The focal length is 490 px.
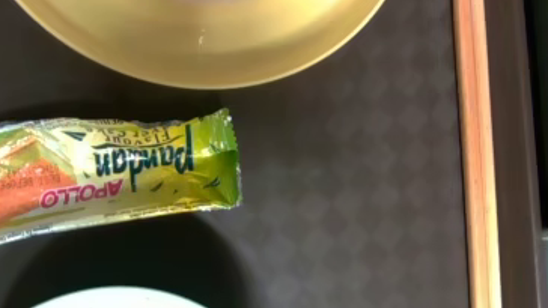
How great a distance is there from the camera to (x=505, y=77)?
24.0cm

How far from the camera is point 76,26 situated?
0.187 metres

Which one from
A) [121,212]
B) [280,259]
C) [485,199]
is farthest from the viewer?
[485,199]

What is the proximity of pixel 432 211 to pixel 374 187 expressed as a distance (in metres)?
0.032

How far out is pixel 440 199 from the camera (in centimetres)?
23.9

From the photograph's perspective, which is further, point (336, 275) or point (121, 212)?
point (336, 275)

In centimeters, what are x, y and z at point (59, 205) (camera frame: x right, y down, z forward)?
(-8.5, 2.0, 18.7)

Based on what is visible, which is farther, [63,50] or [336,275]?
[336,275]

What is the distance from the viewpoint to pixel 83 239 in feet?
0.645

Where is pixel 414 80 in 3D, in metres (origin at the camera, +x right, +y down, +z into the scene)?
(0.065, -0.034, 0.239)

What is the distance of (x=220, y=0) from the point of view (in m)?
0.210

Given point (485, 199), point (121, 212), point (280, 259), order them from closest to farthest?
point (121, 212) < point (280, 259) < point (485, 199)

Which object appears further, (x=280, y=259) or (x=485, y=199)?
(x=485, y=199)

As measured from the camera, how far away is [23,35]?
0.195 metres

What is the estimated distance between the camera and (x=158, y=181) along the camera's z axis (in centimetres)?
19.7

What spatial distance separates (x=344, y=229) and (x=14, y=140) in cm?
14.5

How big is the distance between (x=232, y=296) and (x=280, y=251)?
29 millimetres

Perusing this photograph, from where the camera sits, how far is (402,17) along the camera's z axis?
0.238 m

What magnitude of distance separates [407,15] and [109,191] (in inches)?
6.20

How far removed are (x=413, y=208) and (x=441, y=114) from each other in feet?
0.153

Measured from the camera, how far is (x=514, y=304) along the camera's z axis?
240 mm

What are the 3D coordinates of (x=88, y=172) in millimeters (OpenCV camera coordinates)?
(-76, 7, 194)

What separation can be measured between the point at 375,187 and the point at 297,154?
0.041 m
